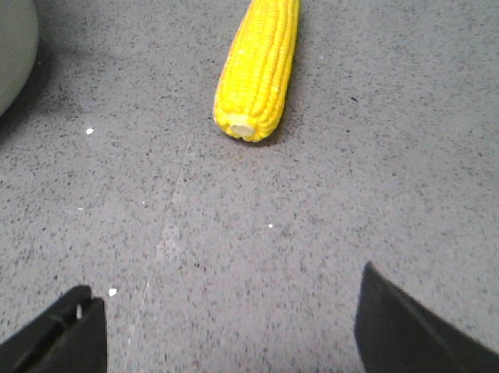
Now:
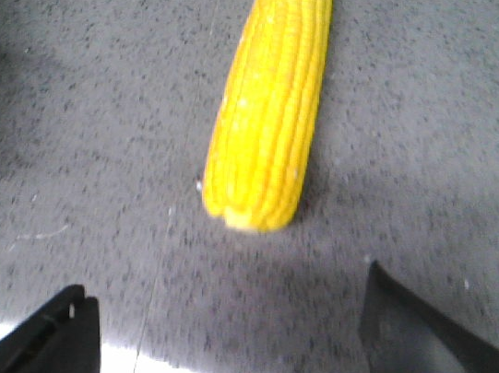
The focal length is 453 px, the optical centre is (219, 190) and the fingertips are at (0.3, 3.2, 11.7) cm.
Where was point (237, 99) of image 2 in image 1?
[237, 51]
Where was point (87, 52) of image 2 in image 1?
[132, 50]
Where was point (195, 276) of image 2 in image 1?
[207, 175]
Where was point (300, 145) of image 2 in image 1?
[280, 75]
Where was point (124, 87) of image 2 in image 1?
[158, 69]
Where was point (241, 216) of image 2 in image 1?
[240, 116]
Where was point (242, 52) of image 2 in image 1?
[239, 31]
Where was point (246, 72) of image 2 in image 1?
[242, 37]
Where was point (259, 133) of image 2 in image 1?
[252, 65]
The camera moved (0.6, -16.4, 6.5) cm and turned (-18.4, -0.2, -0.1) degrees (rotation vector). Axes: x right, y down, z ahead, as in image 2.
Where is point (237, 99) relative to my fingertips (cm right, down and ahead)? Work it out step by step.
Match in image 1: (237, 51)
Lens distortion: small
Without the rotation = (237, 51) rotated by (18.4, 0.2, 0.1) degrees = (242, -133)
Parallax in y = -133 - 99 = -232 px
Pixels from centre = -133 - 190 = -323 px
Depth = (focal length * move down - pixels from centre * move ahead) / parallax = (453 * (-16.4) - (-323) * 6.5) / (-232) = (-7429.2 - (-2099.5)) / (-232) = -5329.7 / (-232) = 23.0 cm
Right of the camera = (x - centre x) * depth / focal length = (237 - 219) * 23.0 / 453 = 0.9 cm
Down from the camera = (y - centre y) * depth / focal length = (99 - 190) * 23.0 / 453 = -4.6 cm
From the fingertips = (right, down, depth) - fingertips = (0.9, -4.6, 23.0) - (0.3, 3.2, 11.7) = (0.6, -7.8, 11.3) cm
Is that point where the fingertips would close? no
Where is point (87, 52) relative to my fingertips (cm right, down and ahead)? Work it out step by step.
Match in image 1: (132, 50)
Lens distortion: small
Without the rotation = (132, 50) rotated by (18.4, 0.2, 0.1) degrees = (119, -134)
Parallax in y = -134 - 52 = -186 px
Pixels from centre = -134 - 190 = -324 px
Depth = (focal length * move down - pixels from centre * move ahead) / parallax = (453 * (-16.4) - (-324) * 6.5) / (-186) = (-7429.2 - (-2106)) / (-186) = -5323.2 / (-186) = 28.6 cm
Right of the camera = (x - centre x) * depth / focal length = (87 - 219) * 28.6 / 453 = -8.3 cm
Down from the camera = (y - centre y) * depth / focal length = (52 - 190) * 28.6 / 453 = -8.7 cm
From the fingertips = (right, down, depth) - fingertips = (-8.3, -8.7, 28.6) - (0.3, 3.2, 11.7) = (-8.6, -11.9, 16.9) cm
Is that point where the fingertips would close? no
